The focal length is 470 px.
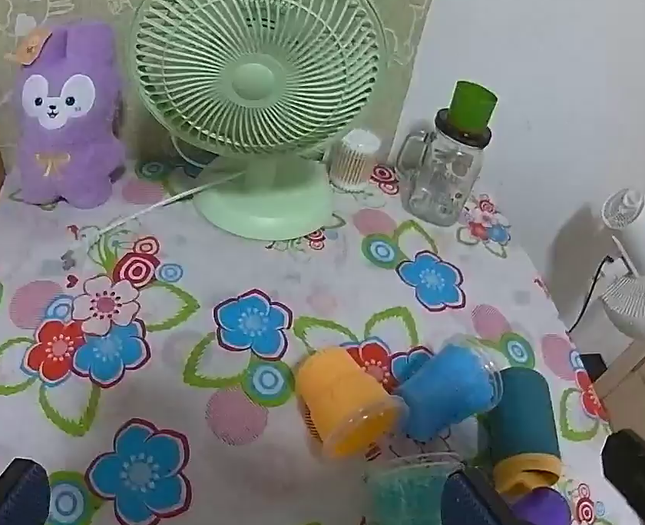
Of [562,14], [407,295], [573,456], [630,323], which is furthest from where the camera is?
[630,323]

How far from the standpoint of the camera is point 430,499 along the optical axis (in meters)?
0.30

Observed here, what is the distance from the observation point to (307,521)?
329mm

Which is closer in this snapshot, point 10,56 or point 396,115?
point 10,56

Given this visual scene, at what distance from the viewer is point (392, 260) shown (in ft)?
1.83

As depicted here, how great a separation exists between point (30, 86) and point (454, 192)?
52.5 centimetres

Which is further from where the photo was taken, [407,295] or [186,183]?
[186,183]

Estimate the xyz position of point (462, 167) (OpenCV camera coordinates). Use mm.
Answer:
(176, -119, 564)

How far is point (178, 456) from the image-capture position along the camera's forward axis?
0.34 meters

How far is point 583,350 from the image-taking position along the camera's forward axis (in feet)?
4.64

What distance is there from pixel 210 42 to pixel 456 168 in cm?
34.5

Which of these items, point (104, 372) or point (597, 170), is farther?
point (597, 170)

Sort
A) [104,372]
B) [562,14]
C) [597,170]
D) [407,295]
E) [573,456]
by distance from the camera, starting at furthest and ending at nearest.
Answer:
[597,170] → [562,14] → [407,295] → [573,456] → [104,372]

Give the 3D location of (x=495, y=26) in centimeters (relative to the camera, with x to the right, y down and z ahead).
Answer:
(25.6, -33.7, 58.1)

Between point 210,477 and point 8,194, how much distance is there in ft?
1.52

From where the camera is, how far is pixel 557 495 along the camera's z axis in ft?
1.09

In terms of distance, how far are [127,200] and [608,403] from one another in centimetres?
160.7

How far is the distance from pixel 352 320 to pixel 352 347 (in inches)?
1.37

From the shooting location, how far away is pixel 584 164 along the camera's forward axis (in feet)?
2.62

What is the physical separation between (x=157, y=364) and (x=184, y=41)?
0.923 ft

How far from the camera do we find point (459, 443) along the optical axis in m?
0.40

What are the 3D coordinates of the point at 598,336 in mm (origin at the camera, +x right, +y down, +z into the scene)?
(923, 204, 1356)

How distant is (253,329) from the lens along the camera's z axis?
449mm
